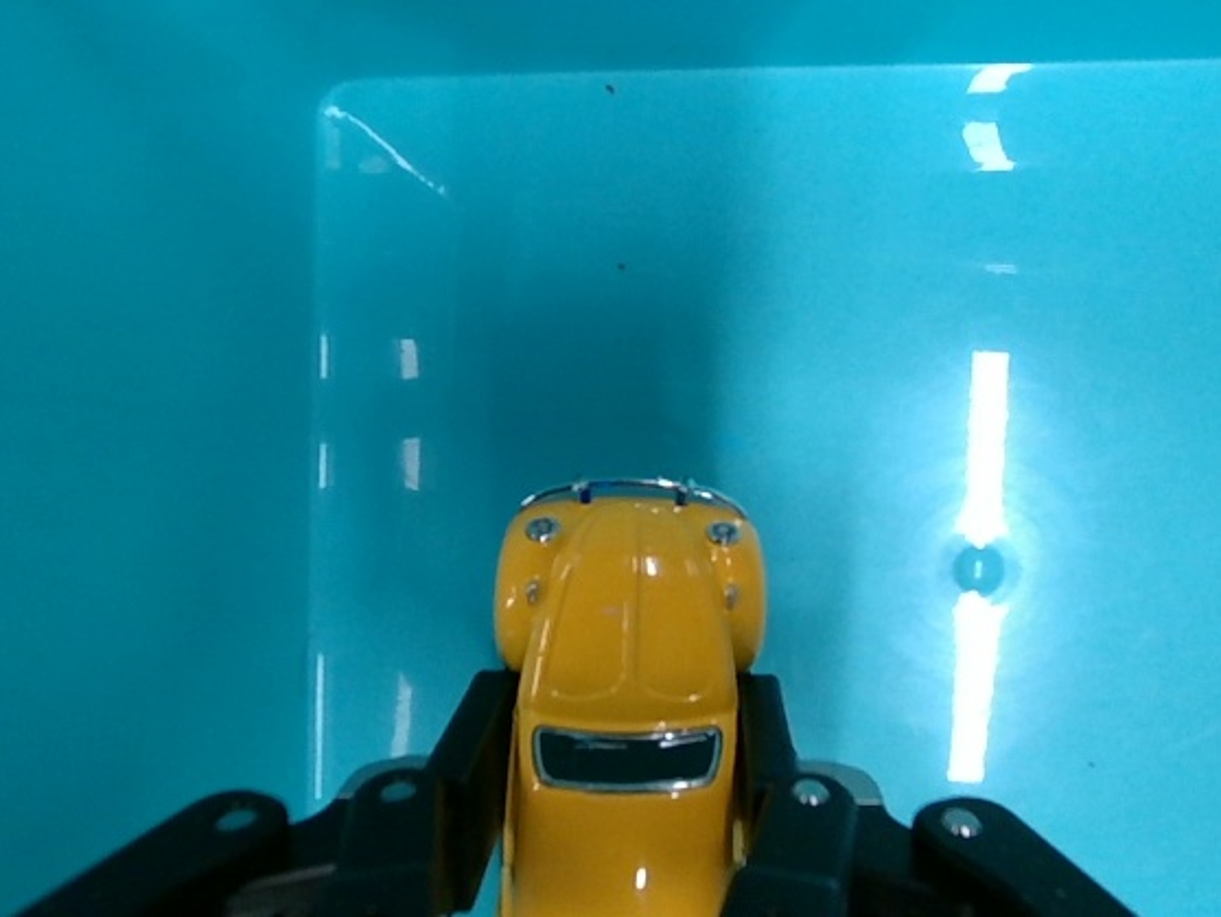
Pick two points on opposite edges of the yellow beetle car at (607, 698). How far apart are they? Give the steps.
Actual size: about 3.4 cm
Edges: (517, 698), (736, 698)
Size in the image = 736 - 517 = 219 px
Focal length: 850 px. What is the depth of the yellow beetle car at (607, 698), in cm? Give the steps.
Depth = focal length * actual size / size in the image = 850 * 3.4 / 219 = 13.2 cm
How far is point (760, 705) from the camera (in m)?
0.14
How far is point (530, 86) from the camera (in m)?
0.19
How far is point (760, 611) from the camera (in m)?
0.15
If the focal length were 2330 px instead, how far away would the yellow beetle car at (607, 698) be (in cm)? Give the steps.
Depth = focal length * actual size / size in the image = 2330 * 3.4 / 219 = 36.2 cm
